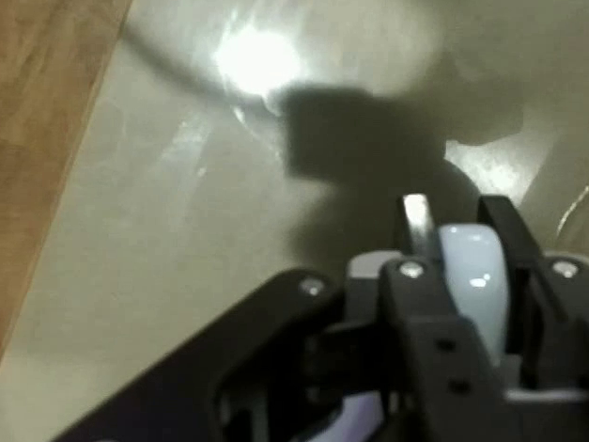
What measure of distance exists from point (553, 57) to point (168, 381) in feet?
0.526

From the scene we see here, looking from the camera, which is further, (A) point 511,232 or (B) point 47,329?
(B) point 47,329

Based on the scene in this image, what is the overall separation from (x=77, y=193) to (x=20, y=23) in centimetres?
101.6

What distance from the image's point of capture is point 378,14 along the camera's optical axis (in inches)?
8.04

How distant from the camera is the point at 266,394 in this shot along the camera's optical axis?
111 millimetres

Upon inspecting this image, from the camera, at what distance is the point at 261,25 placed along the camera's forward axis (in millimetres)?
208

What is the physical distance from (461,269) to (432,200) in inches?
3.49

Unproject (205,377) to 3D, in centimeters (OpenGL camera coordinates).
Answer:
(-1.3, -2.2, -10.0)

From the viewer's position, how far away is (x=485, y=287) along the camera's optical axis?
13.5 centimetres

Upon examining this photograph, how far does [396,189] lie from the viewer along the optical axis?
0.223m

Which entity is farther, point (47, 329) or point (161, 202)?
point (47, 329)

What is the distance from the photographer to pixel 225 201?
22.9 centimetres

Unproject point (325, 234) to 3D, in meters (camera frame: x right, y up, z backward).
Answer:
(0.010, -0.004, -0.230)

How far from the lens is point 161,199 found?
0.230 metres

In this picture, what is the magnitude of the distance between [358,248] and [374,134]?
4.0cm

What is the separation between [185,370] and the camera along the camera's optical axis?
101 mm

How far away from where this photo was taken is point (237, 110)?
8.58 inches

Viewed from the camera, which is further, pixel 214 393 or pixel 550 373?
pixel 550 373

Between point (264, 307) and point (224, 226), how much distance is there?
0.116 m

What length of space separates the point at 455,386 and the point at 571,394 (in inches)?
0.78

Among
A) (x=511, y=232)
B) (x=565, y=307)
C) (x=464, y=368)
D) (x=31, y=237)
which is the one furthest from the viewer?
(x=31, y=237)

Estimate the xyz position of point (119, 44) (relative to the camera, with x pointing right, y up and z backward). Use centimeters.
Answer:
(-5.4, 5.5, -21.4)

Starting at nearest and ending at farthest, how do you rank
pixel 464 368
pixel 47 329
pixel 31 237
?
pixel 464 368 → pixel 47 329 → pixel 31 237
